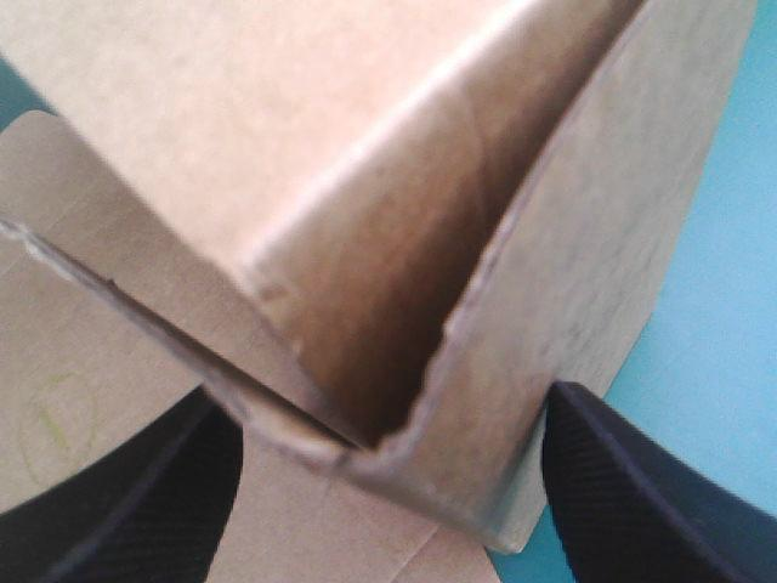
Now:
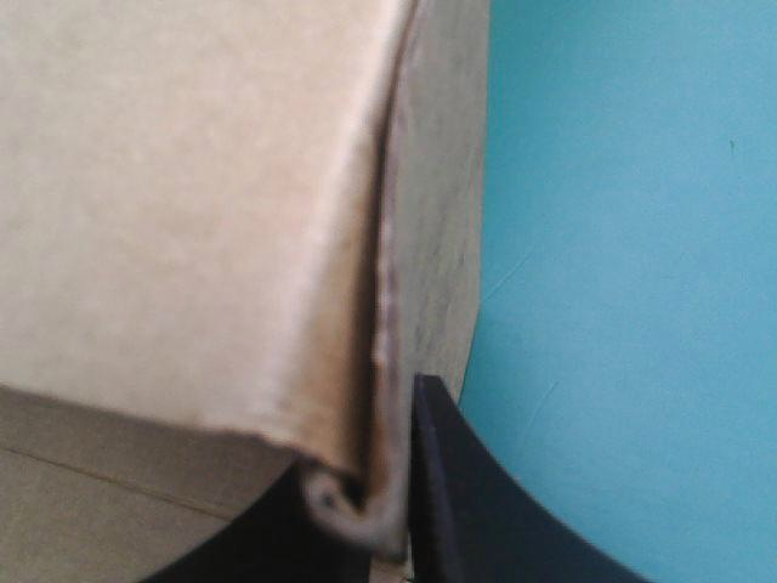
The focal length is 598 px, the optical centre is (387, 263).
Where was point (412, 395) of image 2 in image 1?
on the gripper
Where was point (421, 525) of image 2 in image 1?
on the gripper
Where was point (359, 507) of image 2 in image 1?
on the gripper
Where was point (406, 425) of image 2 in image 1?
on the gripper
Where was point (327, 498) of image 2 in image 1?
on the gripper
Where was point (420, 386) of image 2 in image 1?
on the gripper
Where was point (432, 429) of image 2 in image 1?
on the gripper
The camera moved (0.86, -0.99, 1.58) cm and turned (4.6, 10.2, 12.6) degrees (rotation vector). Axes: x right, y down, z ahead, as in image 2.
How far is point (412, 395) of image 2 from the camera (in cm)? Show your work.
Match in image 1: it moves with the camera, so can't triangulate
Depth: about 10.7 cm
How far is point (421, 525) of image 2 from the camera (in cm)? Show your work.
Match in image 1: it moves with the camera, so can't triangulate
Depth: about 9.2 cm
